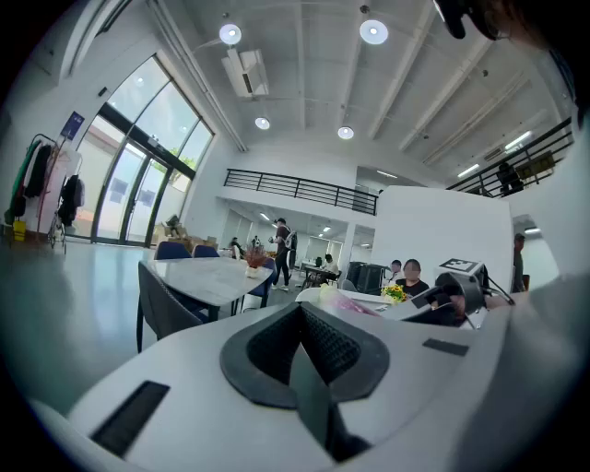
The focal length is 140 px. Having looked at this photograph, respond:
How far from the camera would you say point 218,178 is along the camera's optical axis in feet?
16.654

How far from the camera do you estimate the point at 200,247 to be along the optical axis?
4.598ft

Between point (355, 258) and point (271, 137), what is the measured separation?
8.009m

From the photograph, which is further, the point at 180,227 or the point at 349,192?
the point at 349,192

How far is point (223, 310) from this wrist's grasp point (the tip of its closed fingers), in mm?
2086

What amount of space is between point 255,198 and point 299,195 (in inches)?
65.13

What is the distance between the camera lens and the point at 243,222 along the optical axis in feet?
26.236

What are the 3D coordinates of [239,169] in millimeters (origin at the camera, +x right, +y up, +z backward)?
(-2503, 2858, -5518)

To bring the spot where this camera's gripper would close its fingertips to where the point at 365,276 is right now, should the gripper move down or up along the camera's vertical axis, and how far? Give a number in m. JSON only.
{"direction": "down", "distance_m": 0.966}

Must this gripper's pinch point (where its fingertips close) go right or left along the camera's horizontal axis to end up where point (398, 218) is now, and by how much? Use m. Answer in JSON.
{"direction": "right", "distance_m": 3.030}

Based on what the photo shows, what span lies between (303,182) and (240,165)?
296.5cm

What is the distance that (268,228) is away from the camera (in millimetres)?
8192

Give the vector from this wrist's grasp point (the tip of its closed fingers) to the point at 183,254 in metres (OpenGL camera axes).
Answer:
(-1.075, -0.140, -0.997)

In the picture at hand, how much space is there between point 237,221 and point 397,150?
8.839m

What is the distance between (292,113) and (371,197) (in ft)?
15.704

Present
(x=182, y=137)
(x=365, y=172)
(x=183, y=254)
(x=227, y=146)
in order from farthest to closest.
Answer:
(x=365, y=172), (x=227, y=146), (x=182, y=137), (x=183, y=254)

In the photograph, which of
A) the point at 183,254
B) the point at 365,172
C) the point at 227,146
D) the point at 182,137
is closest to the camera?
the point at 183,254

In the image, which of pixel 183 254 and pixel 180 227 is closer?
pixel 183 254

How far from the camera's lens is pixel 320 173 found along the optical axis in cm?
529.2

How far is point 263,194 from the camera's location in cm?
509.7

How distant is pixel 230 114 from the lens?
13.653 feet

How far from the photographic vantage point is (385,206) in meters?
4.328

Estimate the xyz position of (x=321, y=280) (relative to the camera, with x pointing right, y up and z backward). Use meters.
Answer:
(0.697, -1.312, -3.821)

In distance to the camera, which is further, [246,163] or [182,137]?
[246,163]

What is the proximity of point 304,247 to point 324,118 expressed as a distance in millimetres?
6519

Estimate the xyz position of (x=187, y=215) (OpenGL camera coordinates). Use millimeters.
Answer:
(-3695, 656, -4014)

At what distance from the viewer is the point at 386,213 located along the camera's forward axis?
421.2 centimetres
